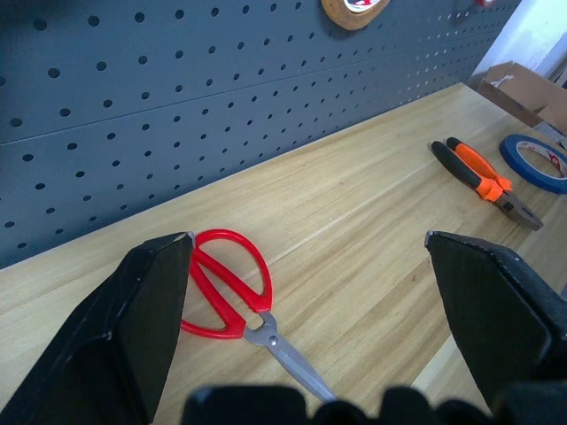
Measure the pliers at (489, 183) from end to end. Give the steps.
True span ≈ 15.4 cm
Edge pixels: (437, 141), (542, 225)
Span in the image = √((542 − 437)² + (225 − 141)²) = 134 px
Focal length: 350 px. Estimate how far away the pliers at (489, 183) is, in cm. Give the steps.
Distance from the camera = focal length × true span / span in the image = 350 × 15.4 / 134 = 40.2 cm
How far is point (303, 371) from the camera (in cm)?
24.4
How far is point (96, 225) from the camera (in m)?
0.283
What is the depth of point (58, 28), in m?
0.170
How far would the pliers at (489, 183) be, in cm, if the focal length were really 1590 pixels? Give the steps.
Distance from the camera = focal length × true span / span in the image = 1590 × 15.4 / 134 = 182.7 cm
